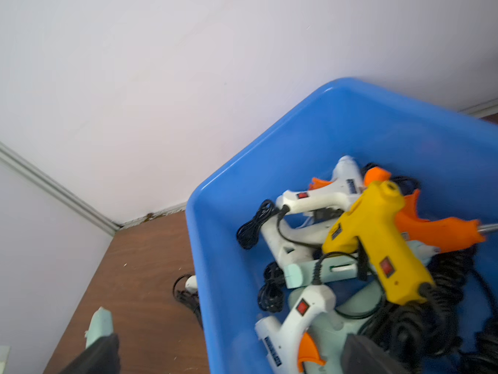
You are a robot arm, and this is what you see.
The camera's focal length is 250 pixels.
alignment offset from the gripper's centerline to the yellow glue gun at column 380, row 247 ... 142 millimetres to the right and 41 millimetres down
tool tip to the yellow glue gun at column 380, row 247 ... 193 millimetres
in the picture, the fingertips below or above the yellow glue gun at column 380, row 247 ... below
